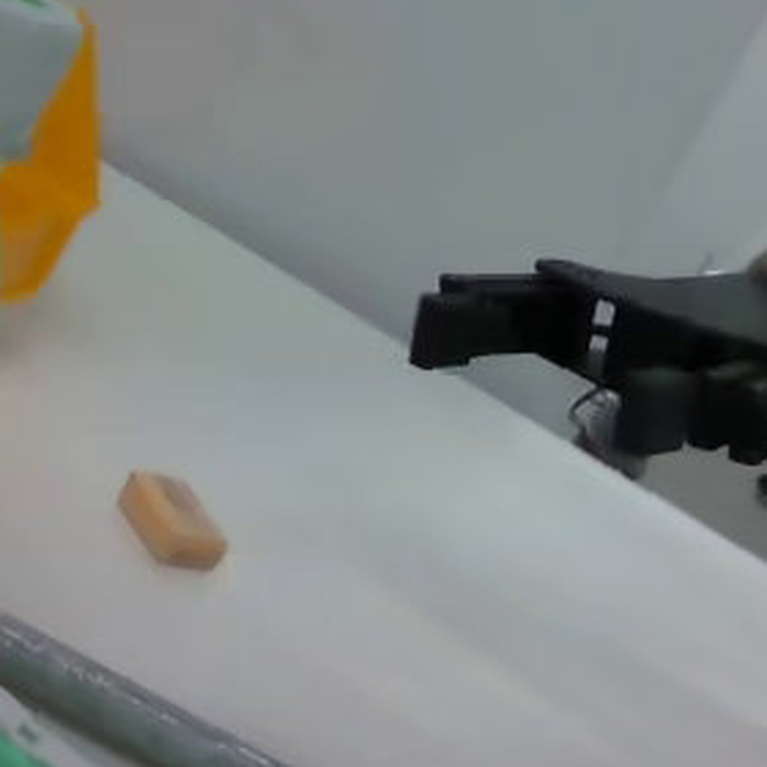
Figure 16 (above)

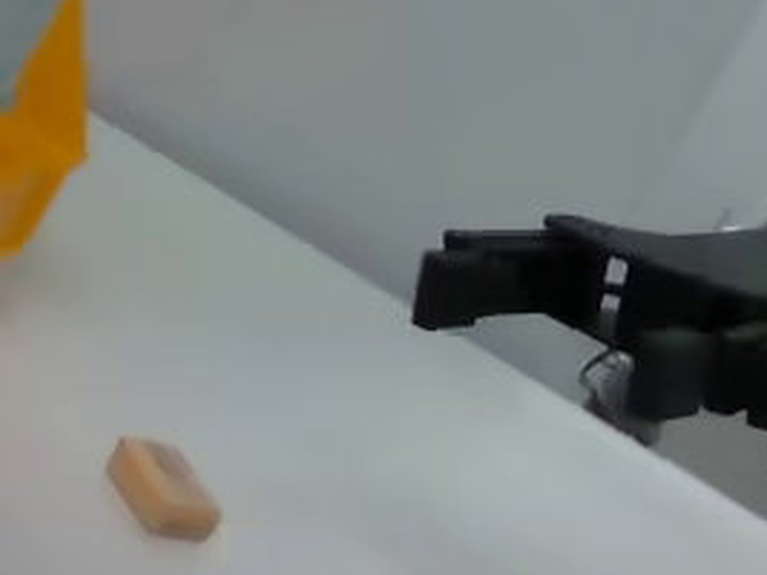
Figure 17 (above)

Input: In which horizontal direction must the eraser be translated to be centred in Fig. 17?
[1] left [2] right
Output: 2
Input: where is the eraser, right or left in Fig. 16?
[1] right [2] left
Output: 2
